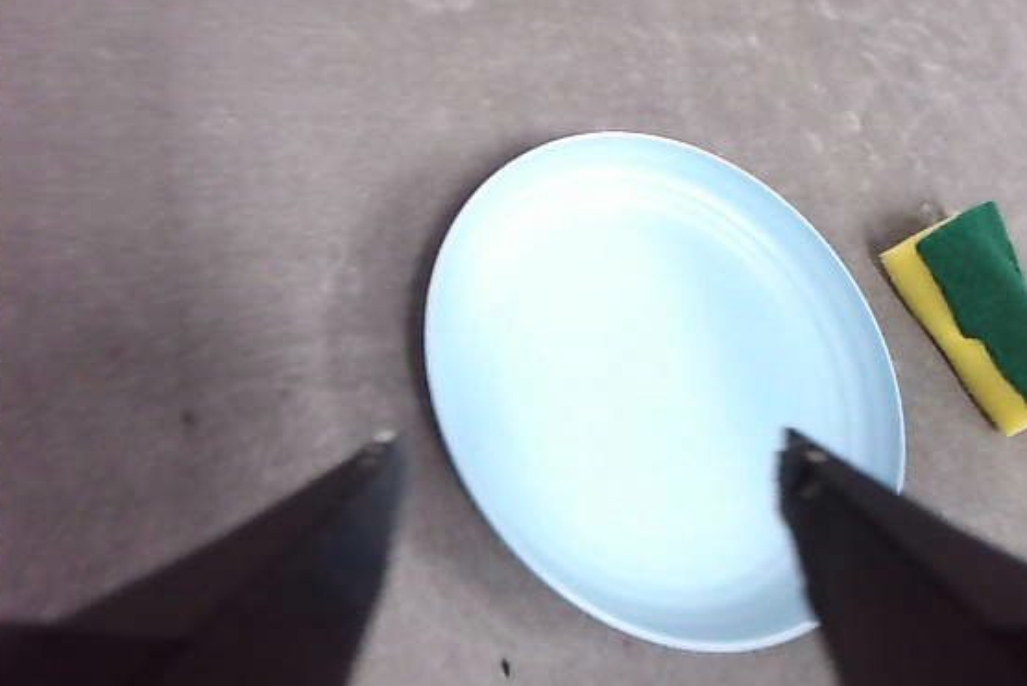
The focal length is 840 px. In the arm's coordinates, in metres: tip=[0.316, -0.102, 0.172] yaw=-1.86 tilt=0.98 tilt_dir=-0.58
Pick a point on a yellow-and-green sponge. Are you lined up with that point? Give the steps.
Yellow-and-green sponge: at (1018, 357)
Where the gripper would land if lowered straight down: (391, 635)
Offset right in the image ≈ 0.279 m
Offset up in the image ≈ 0.138 m
Image right, in the arm's axes = (cos(yaw), sin(yaw)) = (cos(-1.86), sin(-1.86)) = (-0.285, -0.958)
Image up, in the arm's axes = (-sin(yaw), cos(yaw)) = (0.958, -0.285)
Move = offset right × image right + offset up × image up = 0.279 × (-0.285, -0.958) + 0.138 × (0.958, -0.285) = (0.053, -0.307) m
New position = tip + move = (0.316, -0.102) + (0.053, -0.307) = (0.369, -0.409) m
Length of the move = √(0.053² + (-0.307)²) = 0.312 m
Lined up (within 0.02 m)? 0.312 ≥ 0.02, so no
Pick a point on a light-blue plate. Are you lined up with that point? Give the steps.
Light-blue plate: at (638, 315)
Where the gripper would land if lowered straight down: (391, 635)
Offset right in the image ≈ 0.085 m
Offset up in the image ≈ 0.128 m
Image right, in the arm's axes = (cos(yaw), sin(yaw)) = (cos(-1.86), sin(-1.86)) = (-0.285, -0.958)
Image up, in the arm's axes = (-sin(yaw), cos(yaw)) = (0.958, -0.285)
Move = offset right × image right + offset up × image up = 0.085 × (-0.285, -0.958) + 0.128 × (0.958, -0.285) = (0.098, -0.118) m
New position = tip + move = (0.316, -0.102) + (0.098, -0.118) = (0.414, -0.220) m
Length of the move = √(0.098² + (-0.118)²) = 0.153 m
Lined up (within 0.02 m)? 0.153 ≥ 0.02, so no
